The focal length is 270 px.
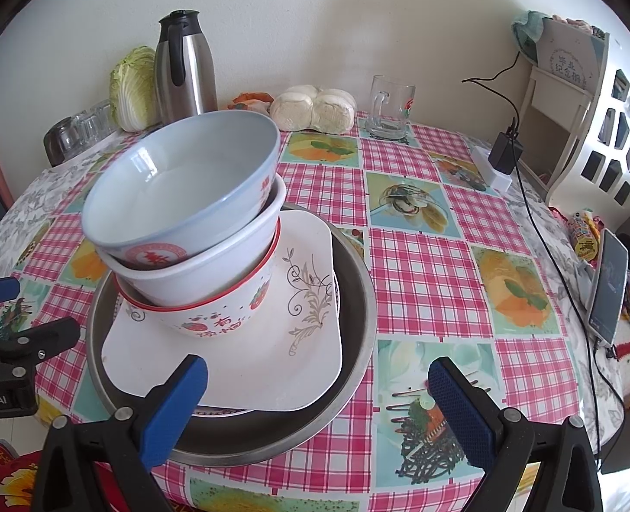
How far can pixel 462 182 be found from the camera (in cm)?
37.4

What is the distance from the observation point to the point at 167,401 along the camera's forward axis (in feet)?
0.22

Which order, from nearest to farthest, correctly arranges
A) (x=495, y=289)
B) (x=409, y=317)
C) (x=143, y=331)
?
1. (x=143, y=331)
2. (x=409, y=317)
3. (x=495, y=289)

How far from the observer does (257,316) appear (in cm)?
19.2

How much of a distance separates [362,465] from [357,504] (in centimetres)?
3.0

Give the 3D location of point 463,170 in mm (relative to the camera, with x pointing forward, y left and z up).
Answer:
(412, -268, 161)

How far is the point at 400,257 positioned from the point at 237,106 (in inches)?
16.36

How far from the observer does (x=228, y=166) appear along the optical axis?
0.15 metres

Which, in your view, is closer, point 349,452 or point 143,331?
point 349,452

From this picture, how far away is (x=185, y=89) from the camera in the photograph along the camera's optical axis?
0.40m

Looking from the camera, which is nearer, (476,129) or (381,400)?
(381,400)

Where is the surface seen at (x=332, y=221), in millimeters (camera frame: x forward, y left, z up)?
(290, -19, 38)

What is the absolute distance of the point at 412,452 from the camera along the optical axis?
0.14 m

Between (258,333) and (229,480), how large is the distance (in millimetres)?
109

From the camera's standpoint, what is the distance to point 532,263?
0.27 metres

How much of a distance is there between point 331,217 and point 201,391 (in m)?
0.23

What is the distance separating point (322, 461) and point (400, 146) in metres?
0.48

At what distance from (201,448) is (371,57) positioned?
73.3 centimetres

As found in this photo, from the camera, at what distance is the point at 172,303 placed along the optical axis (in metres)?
0.12

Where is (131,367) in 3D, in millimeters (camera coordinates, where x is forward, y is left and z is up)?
(135, 123, -71)

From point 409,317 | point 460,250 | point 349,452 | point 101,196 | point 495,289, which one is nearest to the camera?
point 101,196

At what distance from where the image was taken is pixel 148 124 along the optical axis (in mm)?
488

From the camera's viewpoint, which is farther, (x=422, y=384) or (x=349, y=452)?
(x=422, y=384)
